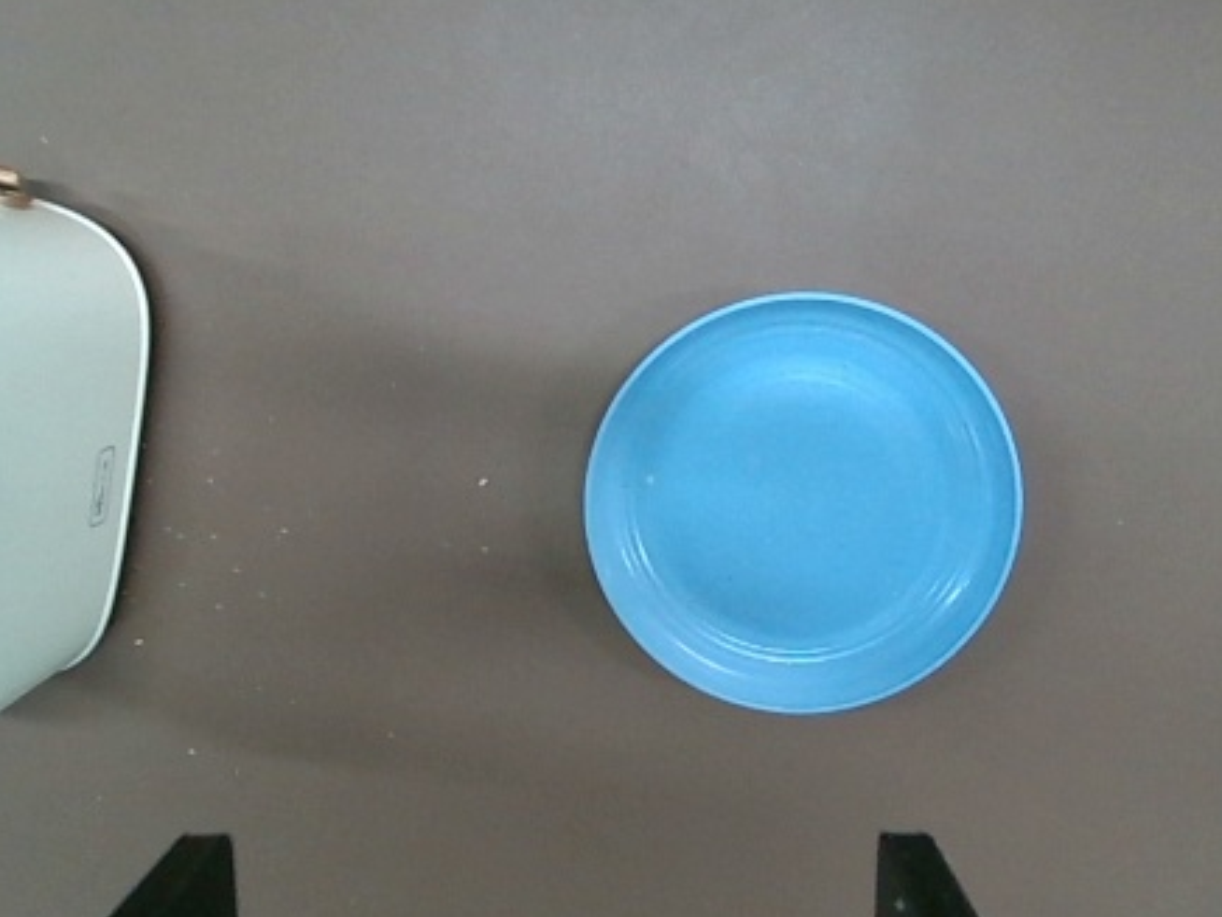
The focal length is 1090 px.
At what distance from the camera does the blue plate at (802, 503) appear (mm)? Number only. 514
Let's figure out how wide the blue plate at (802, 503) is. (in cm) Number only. 19.8
